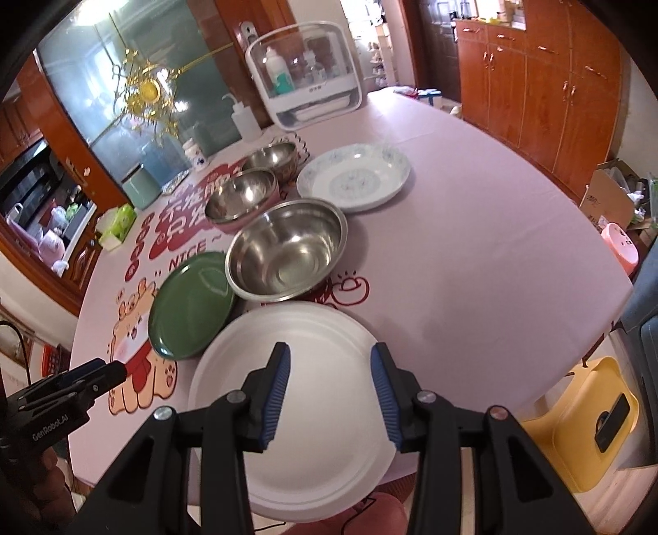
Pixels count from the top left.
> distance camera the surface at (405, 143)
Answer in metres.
0.425
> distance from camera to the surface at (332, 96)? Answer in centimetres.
52.3
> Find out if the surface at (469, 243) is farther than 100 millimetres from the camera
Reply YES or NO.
YES
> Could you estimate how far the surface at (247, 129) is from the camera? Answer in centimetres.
60.3
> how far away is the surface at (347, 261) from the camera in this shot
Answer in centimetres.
30.4
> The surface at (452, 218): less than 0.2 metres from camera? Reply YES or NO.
NO
